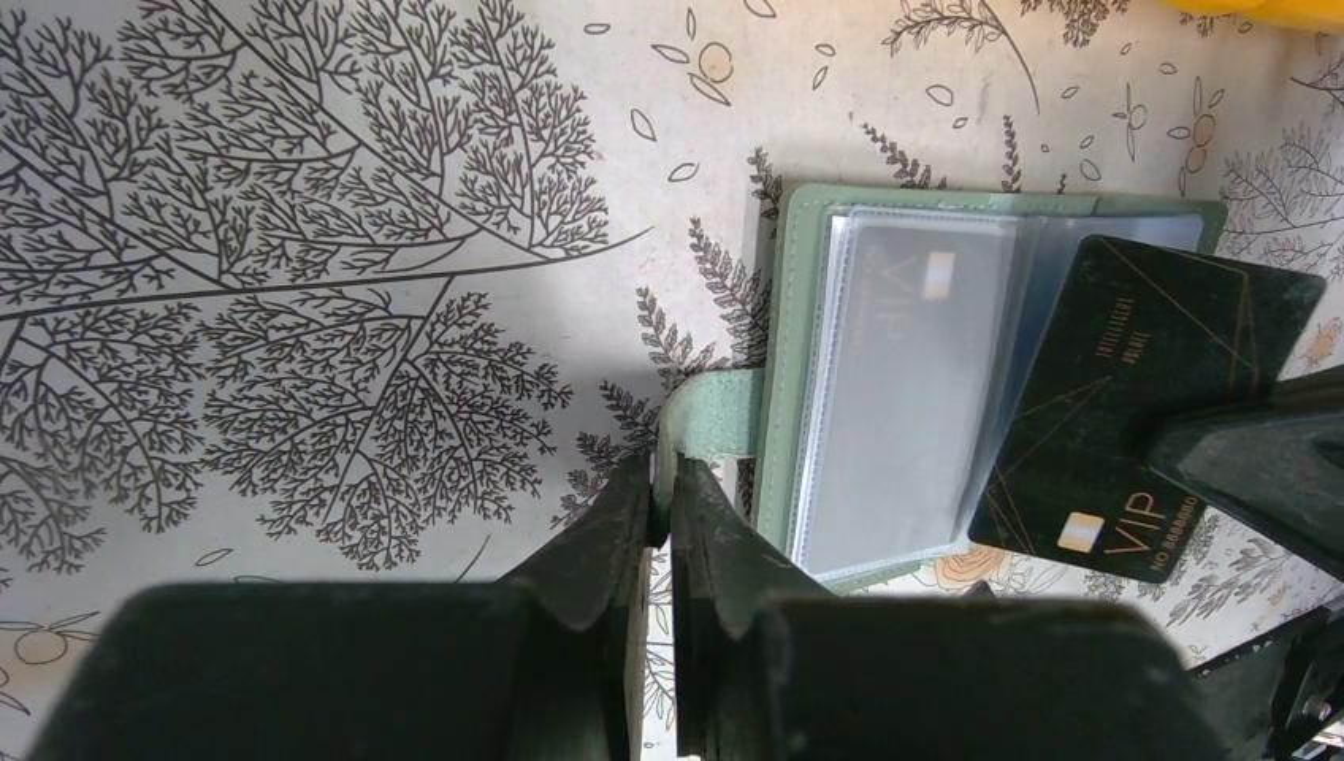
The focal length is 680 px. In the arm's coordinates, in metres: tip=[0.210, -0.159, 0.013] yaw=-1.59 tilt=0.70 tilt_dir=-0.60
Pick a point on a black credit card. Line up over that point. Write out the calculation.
Black credit card: at (1178, 324)
Going straight down, the gripper lands at: (655, 464)
Offset right in the image ≈ 0.119 m
Offset up in the image ≈ 0.029 m
Image right, in the arm's axes = (cos(yaw), sin(yaw)) = (cos(-1.59), sin(-1.59)) = (-0.019, -1.000)
Image up, in the arm's axes = (-sin(yaw), cos(yaw)) = (1.000, -0.019)
Move = offset right · image right + offset up · image up = 0.119 · (-0.019, -1.000) + 0.029 · (1.000, -0.019) = (0.027, -0.120) m
Target = tip + move = (0.210, -0.159) + (0.027, -0.120) = (0.237, -0.279) m
Distance to move = √(0.027² + (-0.120)²) = 0.123 m
Lined up before the move (within 0.02 m)? 0.123 ≥ 0.02, so no
